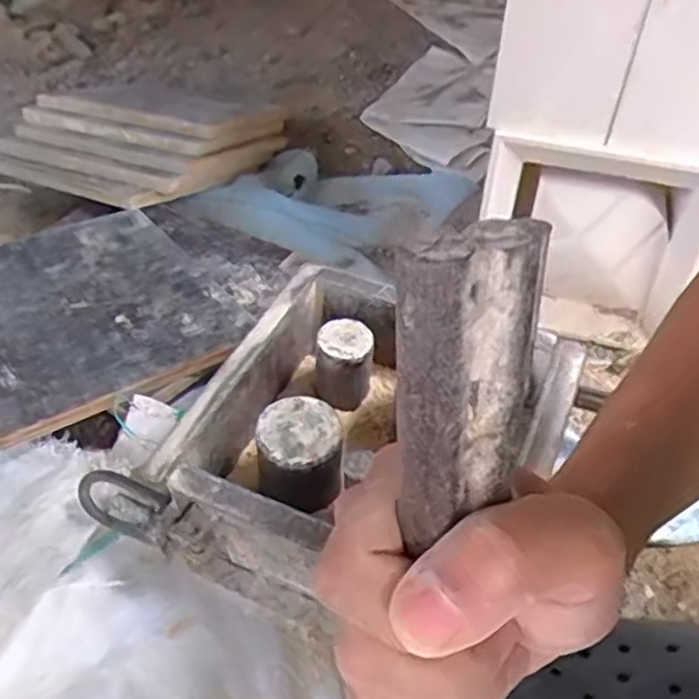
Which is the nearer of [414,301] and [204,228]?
[414,301]

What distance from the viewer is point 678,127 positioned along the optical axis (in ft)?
1.88

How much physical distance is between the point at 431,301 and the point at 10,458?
1.662 feet

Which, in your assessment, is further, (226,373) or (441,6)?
(441,6)

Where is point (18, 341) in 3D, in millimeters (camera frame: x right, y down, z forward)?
(-280, -7, 592)

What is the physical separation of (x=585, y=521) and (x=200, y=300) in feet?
1.78

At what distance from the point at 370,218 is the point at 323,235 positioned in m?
0.08

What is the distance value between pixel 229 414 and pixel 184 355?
0.14 m

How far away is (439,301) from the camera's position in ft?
0.45

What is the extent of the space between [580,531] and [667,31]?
1.628 ft

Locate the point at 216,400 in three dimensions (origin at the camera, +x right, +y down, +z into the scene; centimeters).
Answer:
(-9.3, 3.6, 48.9)

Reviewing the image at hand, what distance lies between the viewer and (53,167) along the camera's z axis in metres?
0.80

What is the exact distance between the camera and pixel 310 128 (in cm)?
108.8

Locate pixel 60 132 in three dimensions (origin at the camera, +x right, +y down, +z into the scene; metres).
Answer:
(-0.340, -0.256, 0.828)

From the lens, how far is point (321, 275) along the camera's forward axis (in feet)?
1.89

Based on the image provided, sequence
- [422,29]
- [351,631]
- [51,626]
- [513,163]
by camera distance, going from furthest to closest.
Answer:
1. [422,29]
2. [513,163]
3. [51,626]
4. [351,631]

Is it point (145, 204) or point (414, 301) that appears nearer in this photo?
point (414, 301)

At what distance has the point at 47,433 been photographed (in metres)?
0.55

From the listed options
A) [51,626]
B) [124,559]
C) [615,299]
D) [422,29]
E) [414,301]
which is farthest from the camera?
[422,29]

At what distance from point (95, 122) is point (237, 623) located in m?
0.62

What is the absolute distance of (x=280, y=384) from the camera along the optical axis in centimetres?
58.2

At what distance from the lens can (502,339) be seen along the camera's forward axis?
14.9 centimetres

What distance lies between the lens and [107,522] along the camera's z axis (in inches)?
19.70
